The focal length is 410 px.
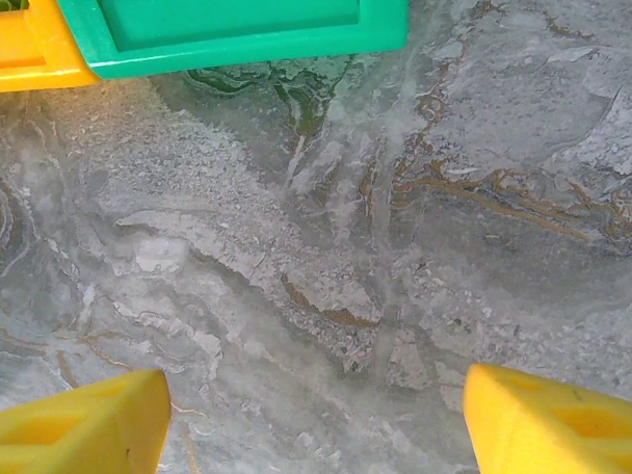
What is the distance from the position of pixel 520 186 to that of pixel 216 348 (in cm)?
12.7

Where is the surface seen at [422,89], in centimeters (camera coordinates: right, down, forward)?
(4.2, -5.7, 15.8)

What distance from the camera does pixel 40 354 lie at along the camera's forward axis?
0.173 m

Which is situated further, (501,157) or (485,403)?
(501,157)

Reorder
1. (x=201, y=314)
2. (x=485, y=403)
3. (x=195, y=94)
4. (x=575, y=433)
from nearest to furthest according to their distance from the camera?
1. (x=575, y=433)
2. (x=485, y=403)
3. (x=201, y=314)
4. (x=195, y=94)

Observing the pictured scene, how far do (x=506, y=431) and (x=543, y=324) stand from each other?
7.0cm

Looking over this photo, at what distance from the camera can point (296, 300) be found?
15.3 cm

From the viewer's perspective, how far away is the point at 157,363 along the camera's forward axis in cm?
16.1

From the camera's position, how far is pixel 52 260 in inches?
7.15

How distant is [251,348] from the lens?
153 millimetres

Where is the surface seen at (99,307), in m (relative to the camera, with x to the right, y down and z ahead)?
(-0.093, 0.030, 0.172)

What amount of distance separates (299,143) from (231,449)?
11.9 cm

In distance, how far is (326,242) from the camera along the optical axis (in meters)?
0.155

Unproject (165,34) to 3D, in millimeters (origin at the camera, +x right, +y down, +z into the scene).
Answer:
(-54, -73, 144)

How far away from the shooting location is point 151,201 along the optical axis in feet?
0.577

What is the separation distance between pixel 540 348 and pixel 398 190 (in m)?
0.071

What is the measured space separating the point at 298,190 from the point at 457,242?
63mm

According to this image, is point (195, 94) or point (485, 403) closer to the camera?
point (485, 403)

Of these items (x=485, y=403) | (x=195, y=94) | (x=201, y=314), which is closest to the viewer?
(x=485, y=403)

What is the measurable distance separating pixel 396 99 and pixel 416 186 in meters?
0.037

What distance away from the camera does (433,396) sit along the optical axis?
5.37 inches

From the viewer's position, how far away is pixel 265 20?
5.37 inches

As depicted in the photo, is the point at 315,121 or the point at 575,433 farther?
the point at 315,121
